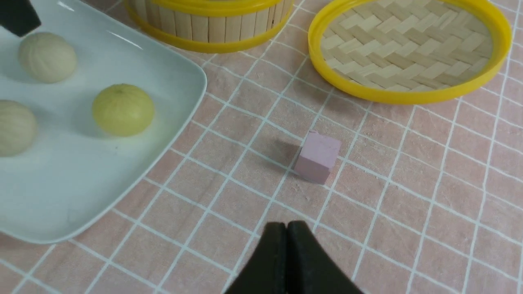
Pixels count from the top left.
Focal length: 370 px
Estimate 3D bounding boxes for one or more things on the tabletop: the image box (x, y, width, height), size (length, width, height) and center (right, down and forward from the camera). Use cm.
pink cube: [295, 130, 46, 55], [3.7, 3.4, 3.5], [5.5, 1.3, 37.2] cm

